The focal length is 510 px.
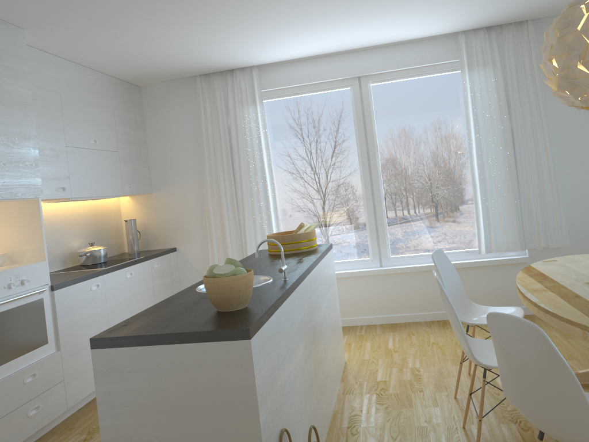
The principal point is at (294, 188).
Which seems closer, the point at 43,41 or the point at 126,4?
the point at 126,4

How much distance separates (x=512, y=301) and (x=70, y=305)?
3.84 m

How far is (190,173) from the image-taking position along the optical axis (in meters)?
5.38

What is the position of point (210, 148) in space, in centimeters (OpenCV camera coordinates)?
(-87, -41, 527)

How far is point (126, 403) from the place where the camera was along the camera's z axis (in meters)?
1.81

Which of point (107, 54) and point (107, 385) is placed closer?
point (107, 385)

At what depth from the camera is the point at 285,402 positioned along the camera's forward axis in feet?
6.77

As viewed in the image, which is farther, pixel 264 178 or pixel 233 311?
pixel 264 178

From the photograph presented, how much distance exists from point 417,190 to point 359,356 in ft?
5.76

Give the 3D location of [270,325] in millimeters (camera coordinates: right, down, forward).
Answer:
(-93, 532, 1985)

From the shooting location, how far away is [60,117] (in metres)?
4.06

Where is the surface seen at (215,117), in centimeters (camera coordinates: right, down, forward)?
(-82, -73, 526)

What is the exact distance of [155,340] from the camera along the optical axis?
1.78m

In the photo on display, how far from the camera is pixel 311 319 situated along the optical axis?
2.84 m

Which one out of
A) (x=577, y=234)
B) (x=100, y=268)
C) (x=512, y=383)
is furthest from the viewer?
(x=577, y=234)

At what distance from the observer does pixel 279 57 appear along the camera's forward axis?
4926mm

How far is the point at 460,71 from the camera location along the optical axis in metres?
4.94

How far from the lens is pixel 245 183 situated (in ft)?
17.0

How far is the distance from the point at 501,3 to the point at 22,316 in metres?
4.17

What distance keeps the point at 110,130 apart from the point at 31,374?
234 centimetres

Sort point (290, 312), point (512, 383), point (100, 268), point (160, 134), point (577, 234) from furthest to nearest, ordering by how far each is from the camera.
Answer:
point (160, 134) → point (577, 234) → point (100, 268) → point (290, 312) → point (512, 383)

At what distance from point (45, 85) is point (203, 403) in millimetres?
3114

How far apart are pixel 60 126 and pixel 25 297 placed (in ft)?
4.85
